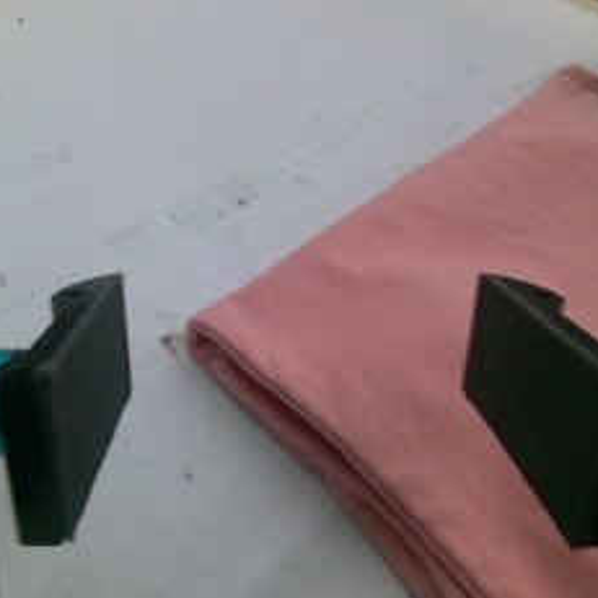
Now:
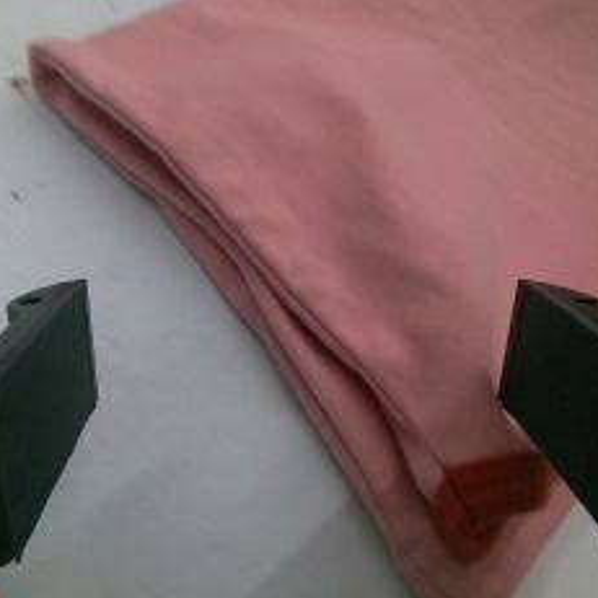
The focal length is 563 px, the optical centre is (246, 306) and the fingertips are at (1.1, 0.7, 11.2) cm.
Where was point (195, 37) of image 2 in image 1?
[329, 290]
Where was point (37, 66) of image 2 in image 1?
[195, 335]
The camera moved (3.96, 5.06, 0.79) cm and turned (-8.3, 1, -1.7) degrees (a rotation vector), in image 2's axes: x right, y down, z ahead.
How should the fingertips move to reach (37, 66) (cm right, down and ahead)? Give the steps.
In image 1: (195, 335)
Lens distortion: small
Corrected for the turn = (195, 335) rotated by (8.3, -1, 1.7) degrees = (185, 252)
Parallax in y = 252 - 66 = 186 px
Pixels from centre = 252 - 306 = -54 px
Depth = (focal length · move down - pixels from centre · move ahead) / parallax = (563 · 5.06 - (-54) · 0.79) / 186 = (2848.78 - (-42.66)) / 186 = 2891.44 / 186 = 15.5 cm
Right of the camera = (x - centre x) · depth / focal length = (37 - 246) · 15.5 / 563 = -5.8 cm
Down from the camera = (y - centre y) · depth / focal length = (66 - 306) · 15.5 / 563 = -6.6 cm
From the fingertips = (right, down, depth) - fingertips = (-5.8, -6.6, 15.5) - (1.1, 0.7, 11.2) = (-6.9, -7.3, 4.3) cm
Is that point where the fingertips would close? no
